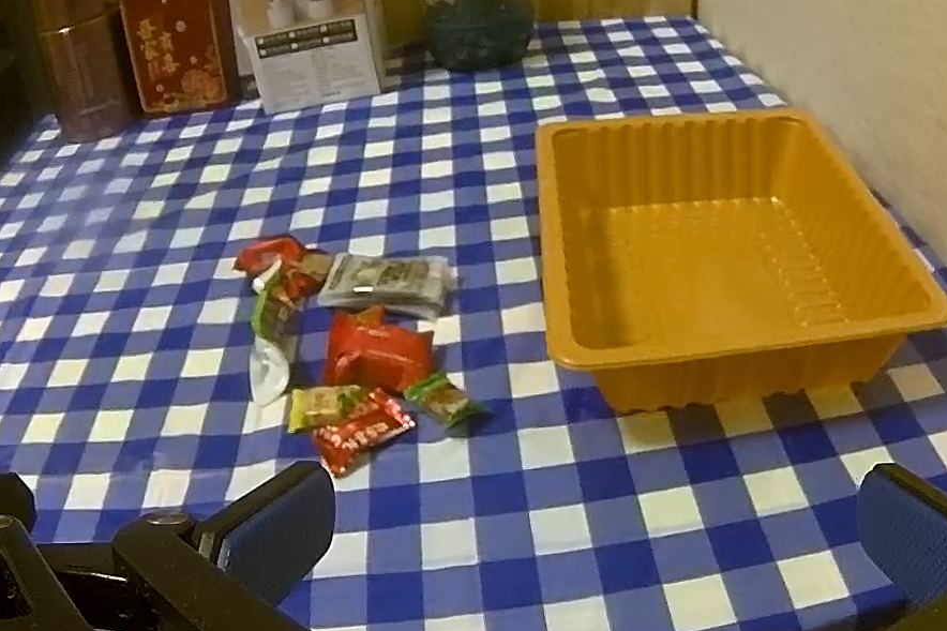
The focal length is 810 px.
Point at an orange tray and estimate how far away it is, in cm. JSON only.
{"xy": [720, 258], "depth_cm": 56.1}
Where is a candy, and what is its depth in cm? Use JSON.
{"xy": [435, 394], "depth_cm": 44.2}
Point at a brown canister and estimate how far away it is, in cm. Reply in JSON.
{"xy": [77, 17], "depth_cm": 71.8}
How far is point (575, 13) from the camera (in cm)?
96.7
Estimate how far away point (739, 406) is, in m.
0.442
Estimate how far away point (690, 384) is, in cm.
42.9
